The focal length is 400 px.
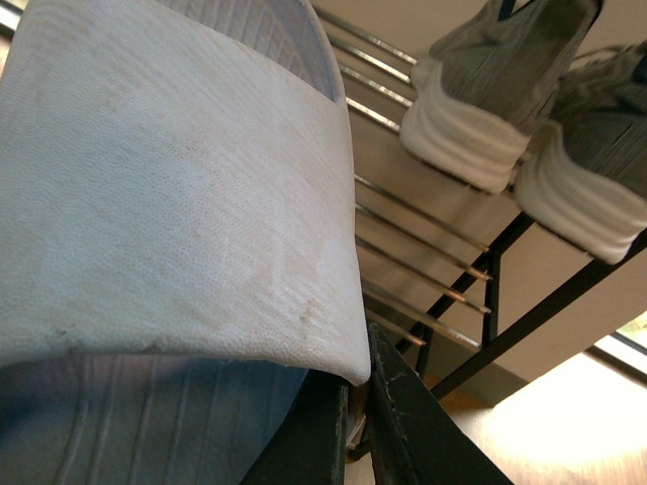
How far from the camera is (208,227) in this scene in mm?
63

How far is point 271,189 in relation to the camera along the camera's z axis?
74mm

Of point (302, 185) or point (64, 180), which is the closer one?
point (64, 180)

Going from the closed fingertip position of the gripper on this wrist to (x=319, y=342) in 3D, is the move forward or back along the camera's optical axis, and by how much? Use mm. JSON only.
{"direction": "back", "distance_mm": 30}

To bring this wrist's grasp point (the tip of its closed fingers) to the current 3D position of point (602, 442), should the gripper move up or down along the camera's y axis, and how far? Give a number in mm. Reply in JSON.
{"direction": "down", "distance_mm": 352}

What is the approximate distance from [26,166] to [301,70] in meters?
0.070

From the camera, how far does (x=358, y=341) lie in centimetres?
8.0

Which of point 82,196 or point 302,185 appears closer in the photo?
point 82,196

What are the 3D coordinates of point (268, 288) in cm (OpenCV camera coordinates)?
(-0.9, 0.7, 6.6)

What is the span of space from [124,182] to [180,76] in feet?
0.078

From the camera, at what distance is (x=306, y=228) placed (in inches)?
3.01

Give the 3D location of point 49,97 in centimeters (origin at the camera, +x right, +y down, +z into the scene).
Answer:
(-4.6, -2.5, 6.6)

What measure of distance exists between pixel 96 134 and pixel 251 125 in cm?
2.7

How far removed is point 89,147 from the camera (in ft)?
0.205

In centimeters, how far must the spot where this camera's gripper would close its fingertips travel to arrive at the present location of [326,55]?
7.9

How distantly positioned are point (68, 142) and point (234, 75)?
3.4cm

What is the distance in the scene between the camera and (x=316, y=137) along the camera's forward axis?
3.75 inches

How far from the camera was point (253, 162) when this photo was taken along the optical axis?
7.3cm

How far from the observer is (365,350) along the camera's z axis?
0.258 ft

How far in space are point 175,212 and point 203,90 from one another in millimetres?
26

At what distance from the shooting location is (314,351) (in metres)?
0.069

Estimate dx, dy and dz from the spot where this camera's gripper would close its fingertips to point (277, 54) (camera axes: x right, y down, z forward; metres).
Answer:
(-0.020, -0.072, 0.003)

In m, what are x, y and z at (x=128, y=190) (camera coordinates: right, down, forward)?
(-0.030, -0.009, 0.061)
